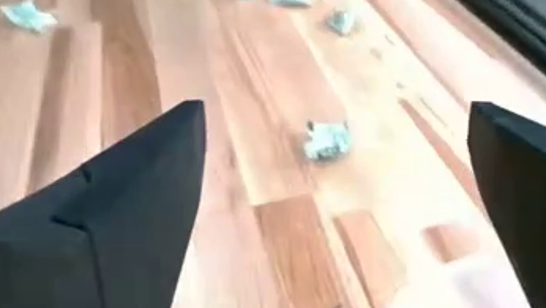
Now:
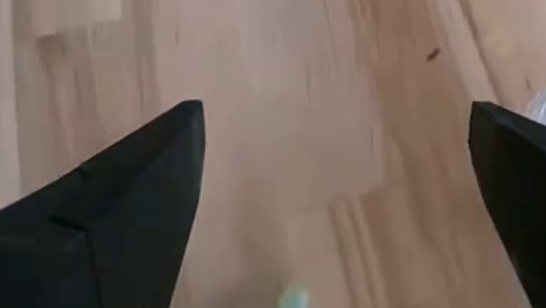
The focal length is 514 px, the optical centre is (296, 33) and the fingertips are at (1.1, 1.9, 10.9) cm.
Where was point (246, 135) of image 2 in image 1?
out of view
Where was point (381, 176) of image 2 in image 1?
out of view
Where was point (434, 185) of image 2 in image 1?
out of view
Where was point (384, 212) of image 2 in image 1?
out of view
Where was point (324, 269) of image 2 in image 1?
out of view
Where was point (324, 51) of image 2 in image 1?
out of view
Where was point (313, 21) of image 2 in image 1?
[246, 286]
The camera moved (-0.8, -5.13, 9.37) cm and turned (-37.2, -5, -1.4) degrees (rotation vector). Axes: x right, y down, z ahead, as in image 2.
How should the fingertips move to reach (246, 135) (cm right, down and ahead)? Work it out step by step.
Same point in image 1: out of view, so can't triangulate
Depth by eye ≈ 18.5 cm
Right of the camera = (x - centre x) * depth / focal length = (246 - 296) * 18.5 / 514 = -1.8 cm
Down from the camera = (y - centre y) * depth / focal length = (135 - 33) * 18.5 / 514 = 3.7 cm
From the fingertips = (right, down, depth) - fingertips = (-1.8, 3.7, 18.5) - (1.1, 1.9, 10.9) = (-2.9, 1.8, 7.6) cm
Would the fingertips close on that exact spot? no
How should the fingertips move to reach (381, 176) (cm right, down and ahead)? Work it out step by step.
Same point in image 1: out of view, so can't triangulate
Depth by eye ≈ 17.9 cm
Right of the camera = (x - centre x) * depth / focal length = (381 - 296) * 17.9 / 514 = 3.0 cm
Down from the camera = (y - centre y) * depth / focal length = (176 - 33) * 17.9 / 514 = 5.0 cm
From the fingertips = (right, down, depth) - fingertips = (3.0, 5.0, 17.9) - (1.1, 1.9, 10.9) = (1.9, 3.1, 7.0) cm
Would the fingertips close on that exact spot? no
